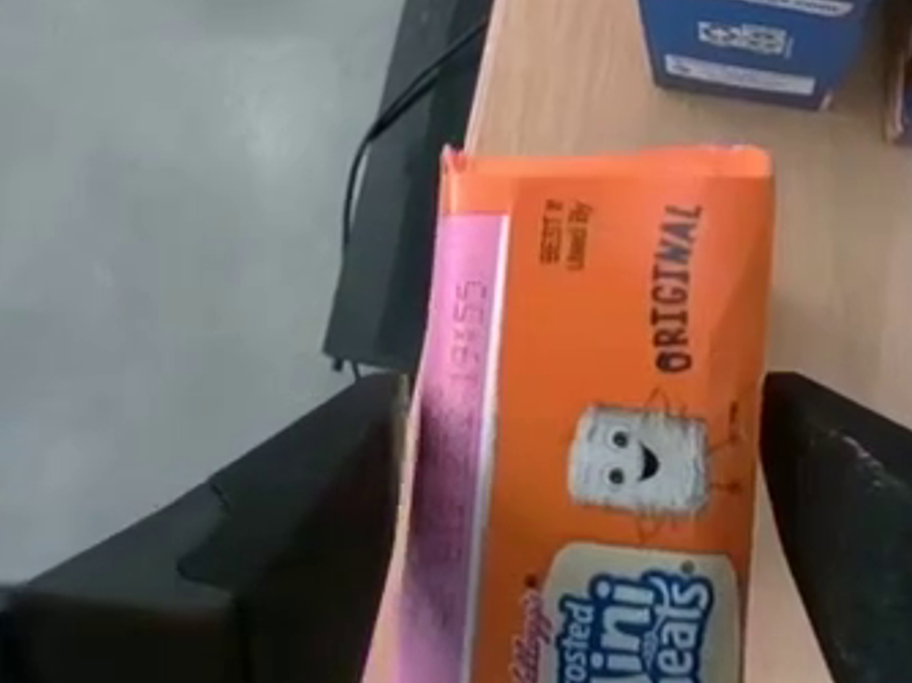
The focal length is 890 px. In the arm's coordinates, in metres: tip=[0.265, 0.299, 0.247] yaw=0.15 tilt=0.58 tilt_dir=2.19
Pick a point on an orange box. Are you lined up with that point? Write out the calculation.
Orange box: pixel (593, 443)
Going straight down, the gripper lands at: (595, 415)
Gap right in the image ≈ 0.005 m
Gap up in the image ≈ -0.003 m
Image right, in the arm's axes = (cos(yaw), sin(yaw)) = (cos(0.15), sin(0.15)) = (0.989, 0.149)
Image up, in the arm's axes = (-sin(yaw), cos(yaw)) = (-0.149, 0.989)
Move = gap right · image right + gap up · image up = 0.005 · (0.989, 0.149) + (-0.003) · (-0.149, 0.989) = (0.005, -0.002) m
New position = tip + move = (0.265, 0.299) + (0.005, -0.002) = (0.270, 0.297) m
Length of the move = √(0.005² + (-0.002)²) = 0.005 m
Lined up (within 0.02 m)? 0.005 < 0.02, so yes
